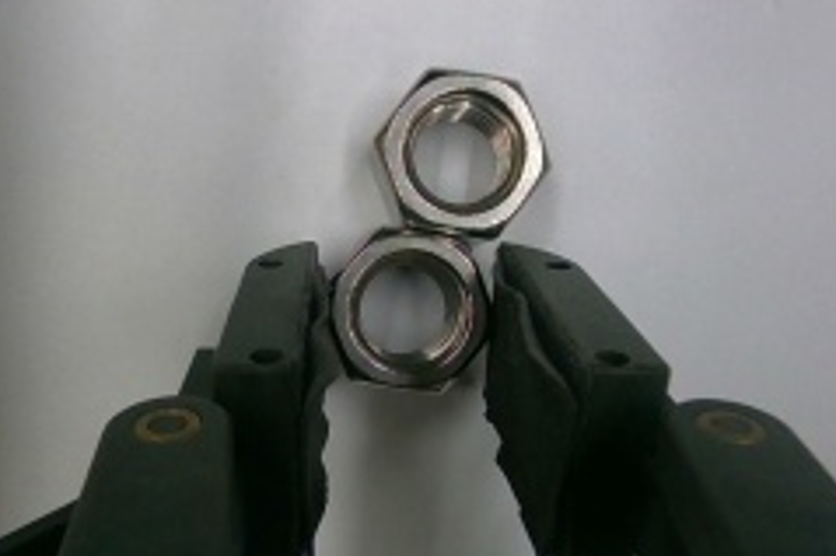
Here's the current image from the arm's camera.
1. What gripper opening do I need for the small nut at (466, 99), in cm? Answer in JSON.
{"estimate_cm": 2}
